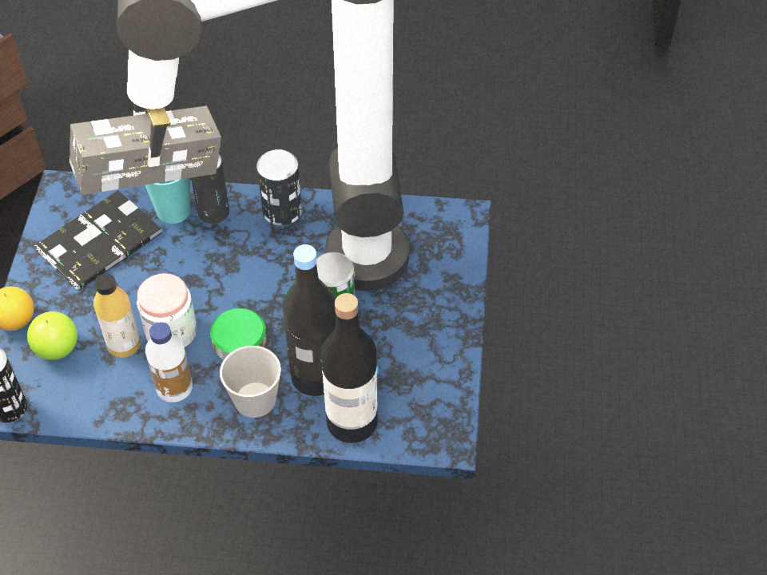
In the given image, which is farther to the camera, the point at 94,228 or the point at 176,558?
the point at 176,558

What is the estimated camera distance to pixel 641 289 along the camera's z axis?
2.828m

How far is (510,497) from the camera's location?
2523mm

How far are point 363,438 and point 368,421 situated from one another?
0.140 feet

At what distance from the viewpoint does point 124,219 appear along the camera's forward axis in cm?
209.7

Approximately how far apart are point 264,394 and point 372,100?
1.473 ft

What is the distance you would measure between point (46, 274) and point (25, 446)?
0.681 metres

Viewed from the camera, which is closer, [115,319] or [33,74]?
[115,319]

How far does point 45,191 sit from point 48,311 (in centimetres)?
25.5

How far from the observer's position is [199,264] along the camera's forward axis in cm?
205.4

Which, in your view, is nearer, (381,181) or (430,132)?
(381,181)

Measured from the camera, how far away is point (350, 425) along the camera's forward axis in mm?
1814

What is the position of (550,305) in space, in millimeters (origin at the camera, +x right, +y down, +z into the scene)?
(372, 40, 2803)

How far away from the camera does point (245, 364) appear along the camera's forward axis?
1883 millimetres

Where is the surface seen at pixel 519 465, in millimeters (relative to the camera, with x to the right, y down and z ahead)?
(277, 363, 2564)

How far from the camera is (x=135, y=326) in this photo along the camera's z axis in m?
1.924

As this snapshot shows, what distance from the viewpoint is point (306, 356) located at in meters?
1.819
